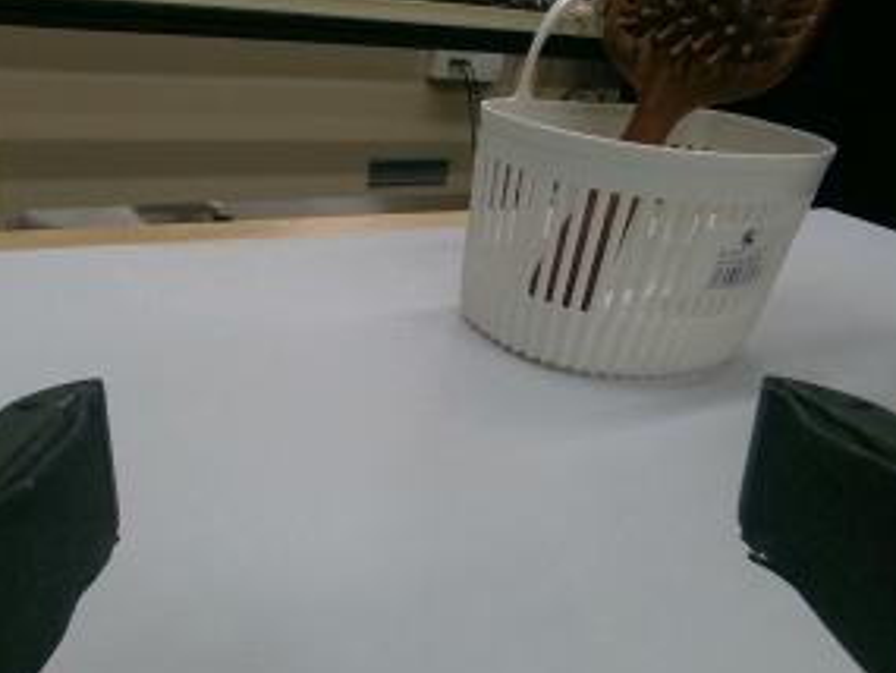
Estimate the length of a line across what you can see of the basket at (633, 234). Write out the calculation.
Physical size ≈ 14.7 cm
Edges: (481, 130), (763, 303)
Apparent size = √((763 − 481)² + (303 − 130)²) = 331 px
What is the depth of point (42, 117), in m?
1.252
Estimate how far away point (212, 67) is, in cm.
132.3
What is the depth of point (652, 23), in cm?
28.7
